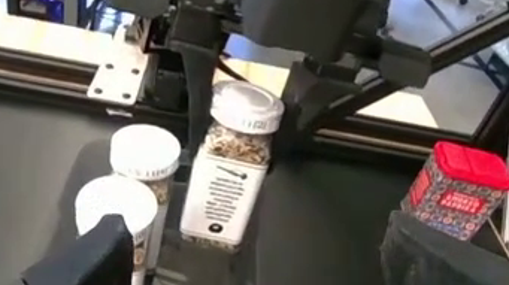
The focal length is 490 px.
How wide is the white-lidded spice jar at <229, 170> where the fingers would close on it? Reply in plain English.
4.3cm, roughly.

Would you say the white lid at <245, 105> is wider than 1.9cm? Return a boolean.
true

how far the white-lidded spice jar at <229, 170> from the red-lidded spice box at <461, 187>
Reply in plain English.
About 25.1cm apart.

